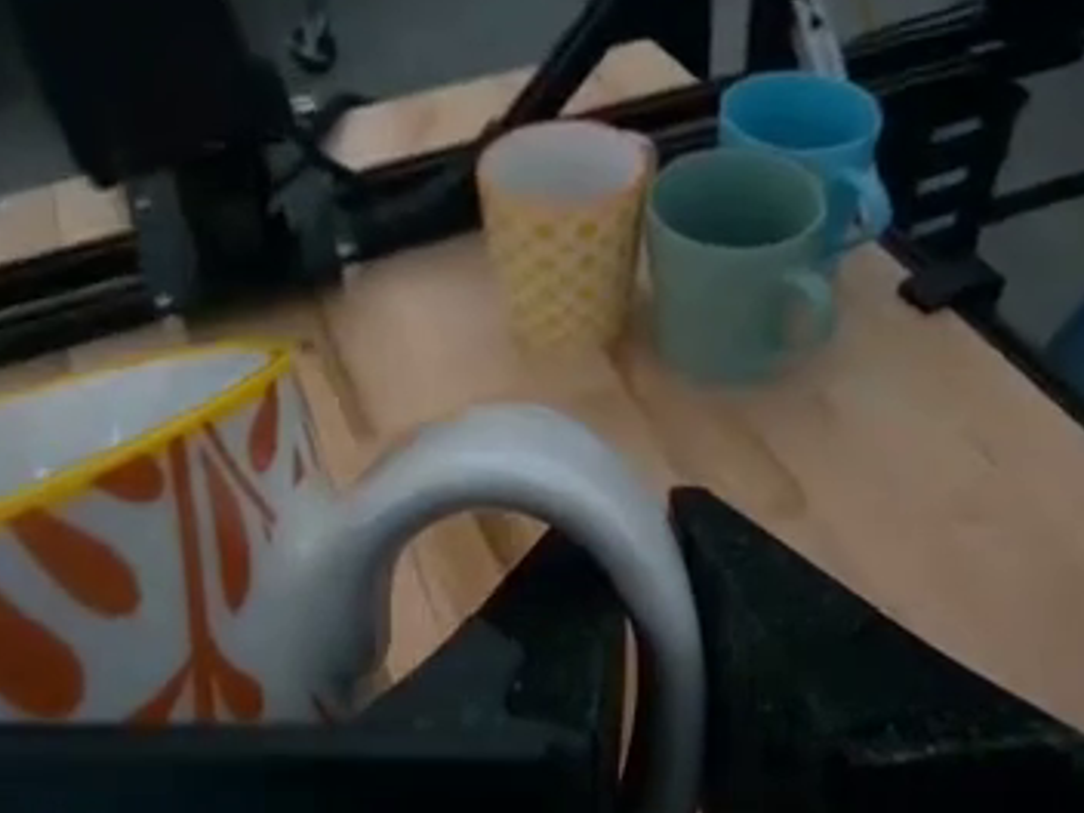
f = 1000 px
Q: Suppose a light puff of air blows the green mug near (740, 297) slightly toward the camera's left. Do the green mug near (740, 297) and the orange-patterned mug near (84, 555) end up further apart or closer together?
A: Closer together.
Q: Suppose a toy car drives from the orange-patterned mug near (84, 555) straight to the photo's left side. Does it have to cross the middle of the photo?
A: No.
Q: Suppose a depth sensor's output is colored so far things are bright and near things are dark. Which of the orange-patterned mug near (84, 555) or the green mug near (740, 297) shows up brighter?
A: The green mug.
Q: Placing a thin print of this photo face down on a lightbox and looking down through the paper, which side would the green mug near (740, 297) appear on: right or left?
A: Left.
